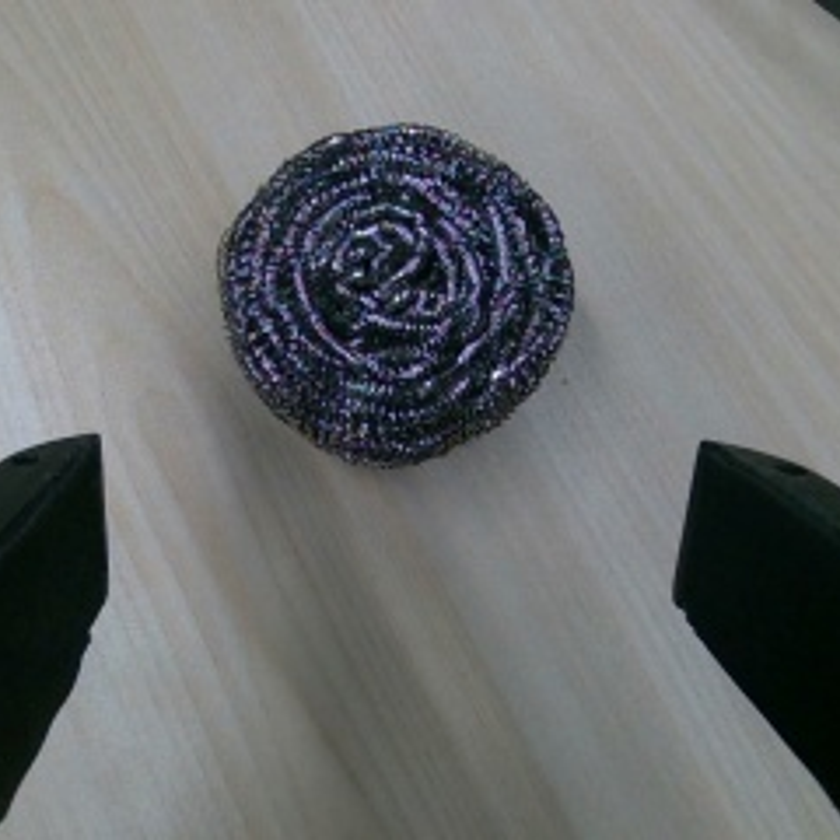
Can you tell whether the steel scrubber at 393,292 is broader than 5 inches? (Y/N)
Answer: N
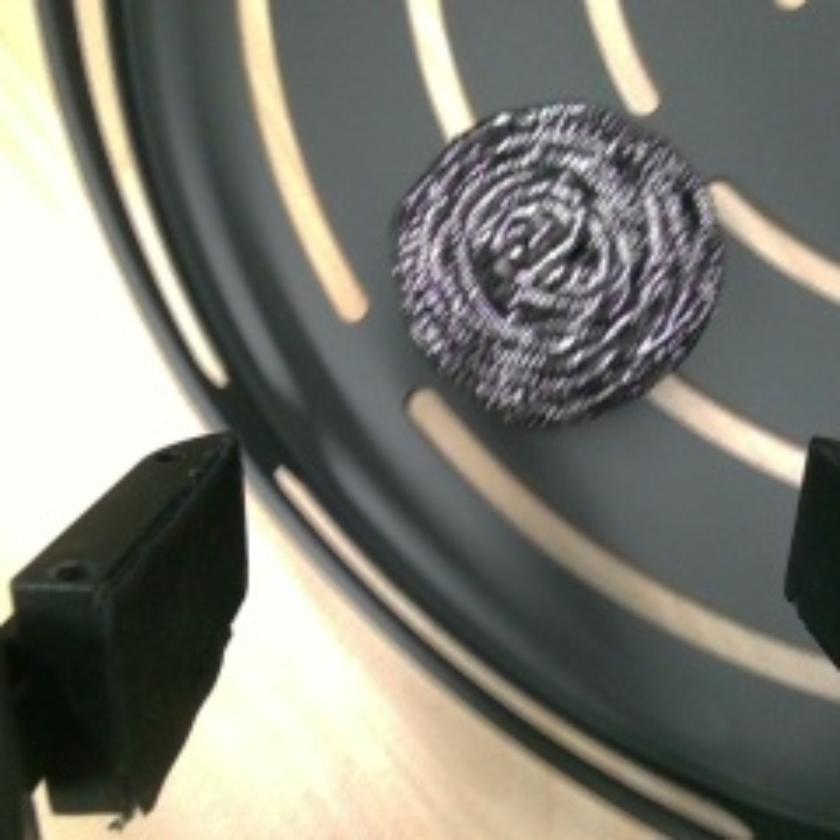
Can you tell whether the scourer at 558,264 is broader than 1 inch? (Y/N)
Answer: Y
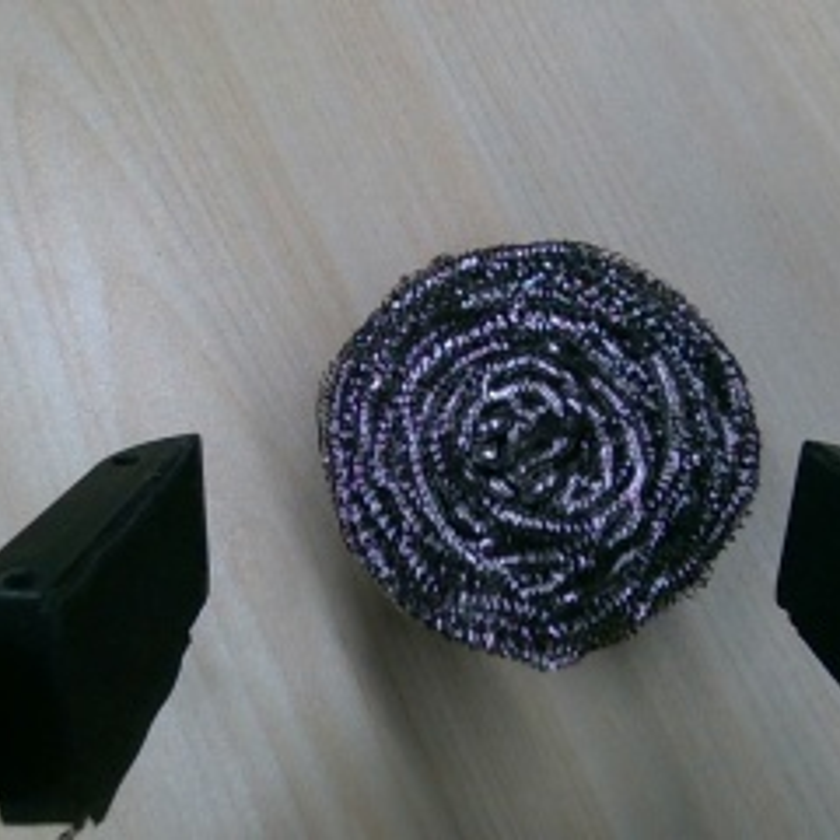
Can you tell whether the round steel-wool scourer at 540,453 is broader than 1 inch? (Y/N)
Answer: Y
